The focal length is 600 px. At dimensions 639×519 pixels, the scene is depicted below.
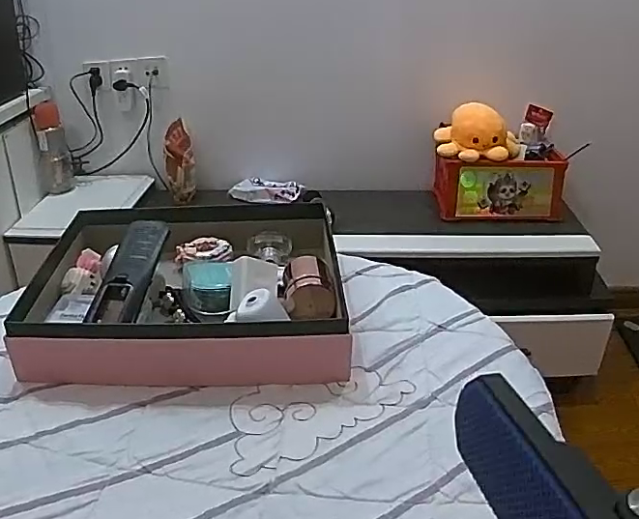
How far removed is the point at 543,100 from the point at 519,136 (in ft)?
0.483

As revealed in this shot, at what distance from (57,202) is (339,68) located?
2.819 ft

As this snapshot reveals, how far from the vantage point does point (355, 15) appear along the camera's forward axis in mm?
1480

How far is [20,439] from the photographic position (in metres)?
0.398

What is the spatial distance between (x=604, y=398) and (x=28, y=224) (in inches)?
62.80

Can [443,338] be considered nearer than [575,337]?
Yes

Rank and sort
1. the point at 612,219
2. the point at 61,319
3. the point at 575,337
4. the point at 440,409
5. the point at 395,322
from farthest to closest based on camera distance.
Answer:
the point at 612,219 > the point at 575,337 > the point at 395,322 > the point at 61,319 > the point at 440,409

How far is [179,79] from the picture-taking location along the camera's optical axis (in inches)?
61.66

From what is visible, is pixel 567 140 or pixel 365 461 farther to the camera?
pixel 567 140

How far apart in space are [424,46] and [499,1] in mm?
247

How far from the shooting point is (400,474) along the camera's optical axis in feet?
1.268

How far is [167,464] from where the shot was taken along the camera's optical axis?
0.391 m

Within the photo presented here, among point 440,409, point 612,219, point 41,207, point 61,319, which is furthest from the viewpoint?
point 612,219

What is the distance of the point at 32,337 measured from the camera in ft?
1.457

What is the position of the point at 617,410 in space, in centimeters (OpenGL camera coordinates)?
(80.2, -40.2, -140.9)

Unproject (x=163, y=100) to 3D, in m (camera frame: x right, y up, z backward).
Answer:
(-0.431, 0.448, -1.593)

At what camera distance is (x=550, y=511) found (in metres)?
0.086

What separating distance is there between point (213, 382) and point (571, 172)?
1.493m

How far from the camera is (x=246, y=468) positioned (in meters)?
0.392

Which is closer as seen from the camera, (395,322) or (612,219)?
(395,322)

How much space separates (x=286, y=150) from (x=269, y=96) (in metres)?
0.161

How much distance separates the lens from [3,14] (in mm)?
1345

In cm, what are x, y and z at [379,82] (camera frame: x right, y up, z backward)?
(17.1, 47.0, -155.9)
